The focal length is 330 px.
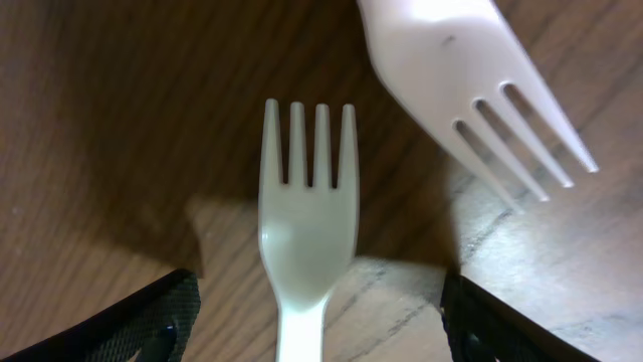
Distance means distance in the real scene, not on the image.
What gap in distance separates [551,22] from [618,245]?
0.200ft

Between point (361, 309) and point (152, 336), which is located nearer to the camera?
point (152, 336)

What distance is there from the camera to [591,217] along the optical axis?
83 mm

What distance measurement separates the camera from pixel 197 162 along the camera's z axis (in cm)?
8.9

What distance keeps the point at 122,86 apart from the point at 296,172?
50 millimetres

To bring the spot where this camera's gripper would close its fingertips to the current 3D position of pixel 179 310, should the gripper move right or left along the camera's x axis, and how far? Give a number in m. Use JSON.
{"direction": "left", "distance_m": 0.036}

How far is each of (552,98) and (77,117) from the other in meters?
0.119

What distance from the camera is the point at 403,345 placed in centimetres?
10.5

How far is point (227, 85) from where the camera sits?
0.264ft

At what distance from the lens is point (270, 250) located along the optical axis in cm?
9.5

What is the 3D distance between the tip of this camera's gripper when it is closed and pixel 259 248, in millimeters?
23

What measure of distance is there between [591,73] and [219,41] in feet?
0.276

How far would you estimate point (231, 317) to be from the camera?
0.355 ft

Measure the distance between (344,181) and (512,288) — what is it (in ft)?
0.191

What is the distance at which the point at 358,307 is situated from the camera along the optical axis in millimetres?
101

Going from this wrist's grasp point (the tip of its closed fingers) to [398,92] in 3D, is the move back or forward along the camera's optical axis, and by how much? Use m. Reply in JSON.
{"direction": "back", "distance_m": 0.019}

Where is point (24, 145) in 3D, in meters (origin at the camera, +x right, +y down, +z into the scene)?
(-0.084, -0.010, 0.092)

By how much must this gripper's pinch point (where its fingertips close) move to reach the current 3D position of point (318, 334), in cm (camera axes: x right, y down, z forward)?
(0.0, 1.5, 1.0)

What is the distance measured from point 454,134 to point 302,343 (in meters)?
0.080

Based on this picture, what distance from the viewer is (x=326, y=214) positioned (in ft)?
0.294

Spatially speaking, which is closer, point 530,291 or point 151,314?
point 151,314

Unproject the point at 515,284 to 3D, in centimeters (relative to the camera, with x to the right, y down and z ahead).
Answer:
(5.6, 3.0, 9.2)

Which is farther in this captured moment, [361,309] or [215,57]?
[361,309]

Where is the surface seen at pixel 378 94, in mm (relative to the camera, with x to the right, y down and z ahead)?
(14, -20, 77)

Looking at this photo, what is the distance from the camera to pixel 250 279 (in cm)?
10.2
